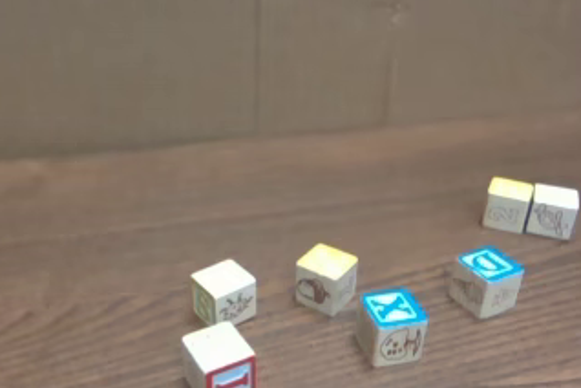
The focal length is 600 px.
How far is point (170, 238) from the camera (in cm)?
46.4
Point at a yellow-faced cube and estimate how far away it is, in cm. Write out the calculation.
Position in the image: (327, 266)
Opposite edges: (313, 308), (337, 249)
Span in pixels = √((337 - 313)² + (308 - 249)²) = 64 px
Real span ≈ 4.1 cm
Distance = focal length × real span / span in pixels = 600 × 4.1 / 64 = 38.4 cm
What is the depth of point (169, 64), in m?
0.59
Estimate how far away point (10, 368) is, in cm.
34.3
